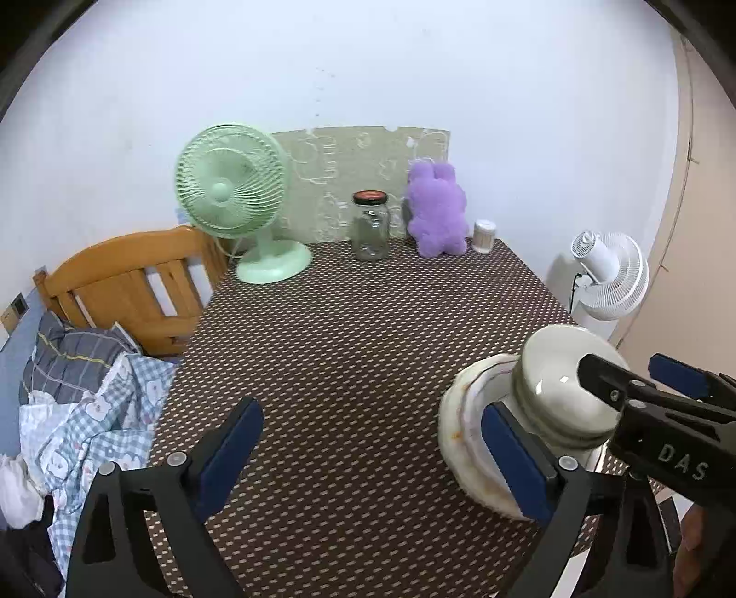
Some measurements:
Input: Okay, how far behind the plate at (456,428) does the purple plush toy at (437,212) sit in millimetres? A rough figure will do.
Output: 306
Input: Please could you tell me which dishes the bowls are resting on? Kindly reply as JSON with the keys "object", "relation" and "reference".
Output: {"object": "bowls", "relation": "on", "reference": "plates"}
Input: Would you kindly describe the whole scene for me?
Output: A table with a dark brown patterned covering stands against a white wall, with a green fan, a glass jar, a purple plush toy and a small white container along its far edge. Plates and bowls are stacked on the right side of the table, and a white fan is beyond them. To the left there is a bed with a wooden headboard, a plaid pillow and checked bedding.
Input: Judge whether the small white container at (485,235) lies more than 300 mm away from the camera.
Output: yes
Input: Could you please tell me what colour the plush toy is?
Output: The plush toy is purple.
